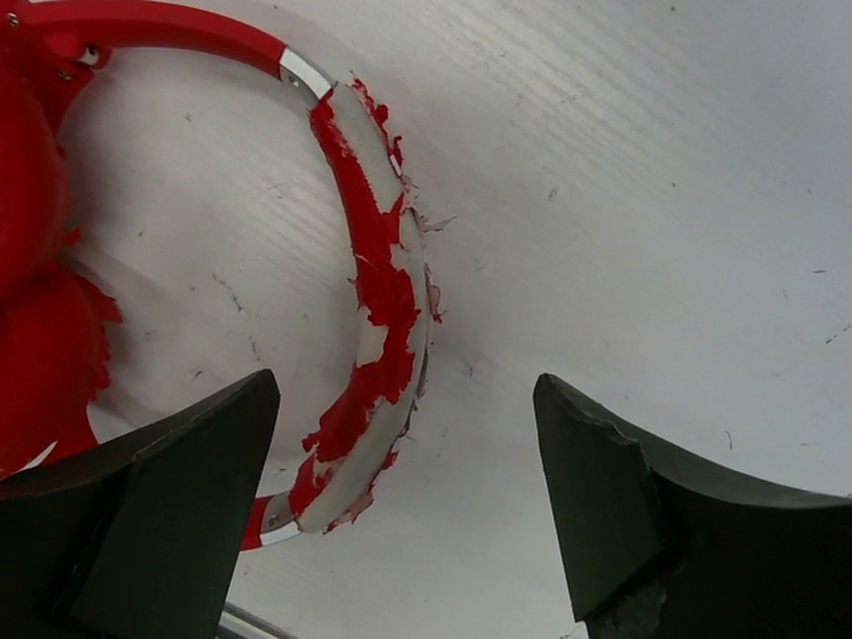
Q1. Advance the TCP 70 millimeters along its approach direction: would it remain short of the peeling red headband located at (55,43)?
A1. no

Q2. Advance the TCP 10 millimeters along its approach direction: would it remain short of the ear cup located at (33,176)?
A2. yes

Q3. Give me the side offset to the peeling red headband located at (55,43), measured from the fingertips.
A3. 8.7 centimeters left

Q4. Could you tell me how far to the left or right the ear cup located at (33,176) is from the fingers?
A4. 9.2 centimeters left

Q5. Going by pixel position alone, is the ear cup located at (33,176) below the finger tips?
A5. no

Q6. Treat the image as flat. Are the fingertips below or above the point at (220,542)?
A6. above

